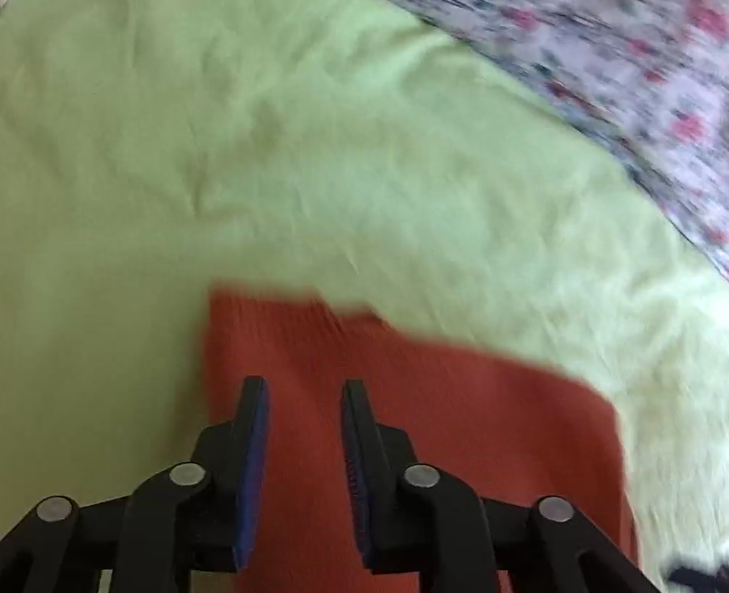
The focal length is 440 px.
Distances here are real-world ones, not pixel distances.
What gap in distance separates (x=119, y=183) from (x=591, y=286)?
34.2 cm

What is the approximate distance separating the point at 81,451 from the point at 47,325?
51 millimetres

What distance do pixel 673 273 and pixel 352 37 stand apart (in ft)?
1.279

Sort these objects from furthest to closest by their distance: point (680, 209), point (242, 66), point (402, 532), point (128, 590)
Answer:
point (680, 209) > point (242, 66) > point (402, 532) > point (128, 590)

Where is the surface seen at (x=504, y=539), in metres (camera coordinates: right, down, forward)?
(0.028, 0.045, 0.072)

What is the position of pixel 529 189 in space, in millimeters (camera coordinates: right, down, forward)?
(120, -74, 299)

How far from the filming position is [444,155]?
0.883ft

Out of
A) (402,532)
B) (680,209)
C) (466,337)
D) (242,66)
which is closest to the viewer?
(402,532)

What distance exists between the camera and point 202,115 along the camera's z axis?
0.196 m

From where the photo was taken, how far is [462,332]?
261 mm

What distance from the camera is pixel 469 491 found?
7.7 centimetres

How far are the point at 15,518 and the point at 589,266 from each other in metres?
0.393

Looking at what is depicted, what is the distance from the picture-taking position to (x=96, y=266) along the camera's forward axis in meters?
0.160

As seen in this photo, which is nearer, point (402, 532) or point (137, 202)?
point (402, 532)

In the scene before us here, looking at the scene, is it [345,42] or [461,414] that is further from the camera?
[345,42]

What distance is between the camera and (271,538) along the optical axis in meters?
0.133

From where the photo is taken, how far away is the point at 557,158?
30.2 cm

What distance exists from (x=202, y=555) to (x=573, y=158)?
1.122ft

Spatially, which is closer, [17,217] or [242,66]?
[17,217]

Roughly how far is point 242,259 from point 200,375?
59 mm

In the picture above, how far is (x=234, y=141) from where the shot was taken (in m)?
0.205

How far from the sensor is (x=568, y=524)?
68 millimetres

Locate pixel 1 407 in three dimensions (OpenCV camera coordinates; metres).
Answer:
(-0.130, 0.043, 0.119)
